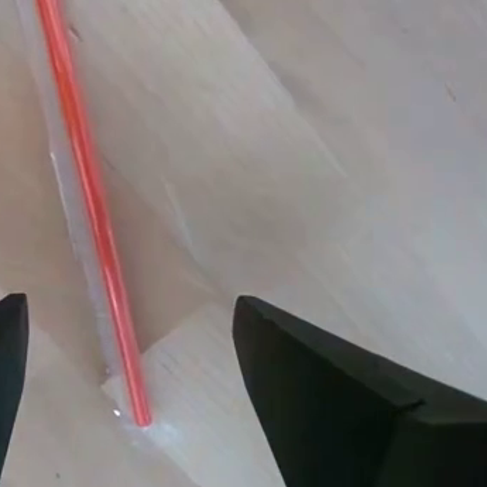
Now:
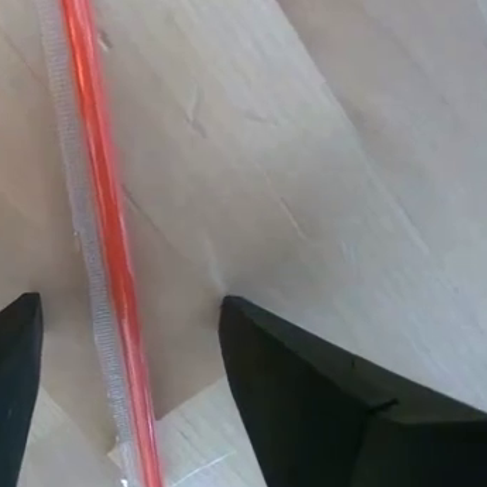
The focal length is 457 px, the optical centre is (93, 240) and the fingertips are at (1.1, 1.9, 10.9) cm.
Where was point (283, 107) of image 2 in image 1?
[226, 79]
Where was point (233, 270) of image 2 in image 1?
[195, 215]
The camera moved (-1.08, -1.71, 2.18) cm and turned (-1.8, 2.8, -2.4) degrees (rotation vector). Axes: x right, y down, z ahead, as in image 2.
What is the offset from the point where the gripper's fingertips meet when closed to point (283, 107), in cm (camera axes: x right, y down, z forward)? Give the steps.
Match in image 1: (226, 79)
Lens distortion: small
Corrected for the turn = (226, 79) rotated by (1.8, -2.8, 2.4) degrees = (210, 70)
Shift in x = 210 - 283 = -73 px
Pixels from centre = 210 - 93 = 117 px
Depth = (focal length · move right - pixels from centre · move ahead) / shift = (457 · (-1.08) - 117 · 2.18) / (-73) = (-493.56 - 255.06) / (-73) = -748.62 / (-73) = 10.3 cm
Right of the camera = (x - centre x) · depth / focal length = (283 - 93) · 10.3 / 457 = 4.3 cm
Down from the camera = (y - centre y) · depth / focal length = (107 - 240) · 10.3 / 457 = -3.0 cm
Offset = (right, down, depth) - fingertips = (4.3, -3.0, 10.3) - (1.1, 1.9, 10.9) = (3.2, -4.9, -0.6) cm
Between the fingers? no
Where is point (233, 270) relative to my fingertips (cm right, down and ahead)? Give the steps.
Match in image 1: (195, 215)
Lens distortion: small
Corrected for the turn = (195, 215) rotated by (1.8, -2.8, 2.4) degrees = (173, 205)
Shift in y = 205 - 270 = -65 px
Pixels from centre = 205 - 240 = -35 px
Depth = (focal length · move down - pixels from centre · move ahead) / shift = (457 · (-1.71) - (-35) · 2.18) / (-65) = (-781.47 - (-76.3)) / (-65) = -705.17 / (-65) = 10.8 cm
Right of the camera = (x - centre x) · depth / focal length = (233 - 93) · 10.8 / 457 = 3.3 cm
Down from the camera = (y - centre y) · depth / focal length = (270 - 240) · 10.8 / 457 = 0.7 cm
Offset = (right, down, depth) - fingertips = (3.3, 0.7, 10.8) - (1.1, 1.9, 10.9) = (2.2, -1.2, -0.1) cm
Between the fingers? maybe
